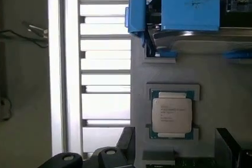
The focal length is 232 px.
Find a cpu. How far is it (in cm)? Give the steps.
Position in the image: (171, 114)
Endpoints: (172, 93), (172, 137)
Apparent size = 137 - 93 = 44 px
Actual size: about 4.7 cm
Distance from the camera = focal length * actual size / apparent size = 232 * 4.7 / 44 = 24.8 cm
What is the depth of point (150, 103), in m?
0.256
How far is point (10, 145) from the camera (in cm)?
112.0
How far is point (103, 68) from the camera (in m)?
0.266
